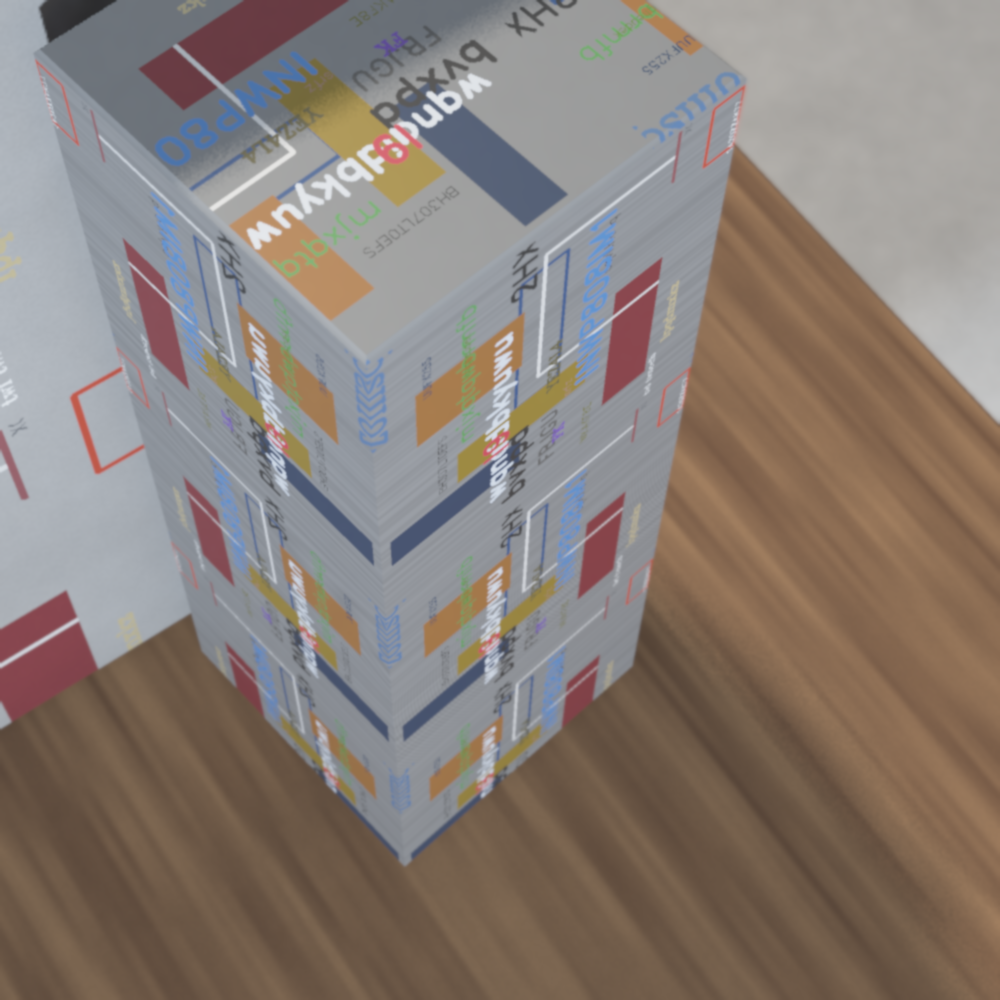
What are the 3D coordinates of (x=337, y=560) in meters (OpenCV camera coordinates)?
(-0.027, 0.010, 0.315)

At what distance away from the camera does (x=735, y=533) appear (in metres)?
0.47

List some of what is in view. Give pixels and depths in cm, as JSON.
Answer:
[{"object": "box", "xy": [403, 349], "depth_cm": 25.2}]

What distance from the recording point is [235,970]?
1.364 ft

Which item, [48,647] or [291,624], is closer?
[291,624]

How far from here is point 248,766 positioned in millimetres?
438

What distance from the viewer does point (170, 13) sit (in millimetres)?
275

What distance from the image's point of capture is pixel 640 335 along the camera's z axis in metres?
0.31

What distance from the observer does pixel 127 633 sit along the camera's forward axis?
1.457 feet

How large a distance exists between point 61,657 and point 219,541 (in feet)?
0.27

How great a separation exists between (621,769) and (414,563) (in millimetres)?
149

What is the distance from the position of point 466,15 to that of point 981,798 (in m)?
0.24

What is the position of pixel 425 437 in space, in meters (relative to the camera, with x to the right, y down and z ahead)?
(-0.011, -0.009, 0.276)

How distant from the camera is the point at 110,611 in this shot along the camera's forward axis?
431 millimetres

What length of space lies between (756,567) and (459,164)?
8.78 inches

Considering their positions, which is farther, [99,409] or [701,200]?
[99,409]

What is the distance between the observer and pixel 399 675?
33.8 centimetres

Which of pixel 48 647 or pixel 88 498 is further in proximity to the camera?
pixel 48 647
